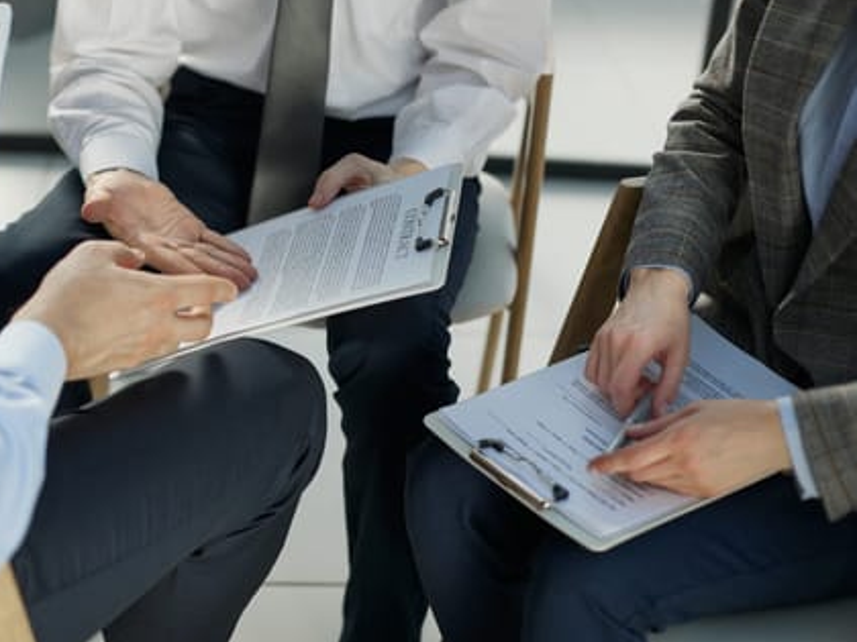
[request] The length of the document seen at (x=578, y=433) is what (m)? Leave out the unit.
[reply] 0.27
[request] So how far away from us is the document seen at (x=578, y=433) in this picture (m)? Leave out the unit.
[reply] 1.73
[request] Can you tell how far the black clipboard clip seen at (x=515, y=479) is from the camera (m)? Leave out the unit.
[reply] 1.66
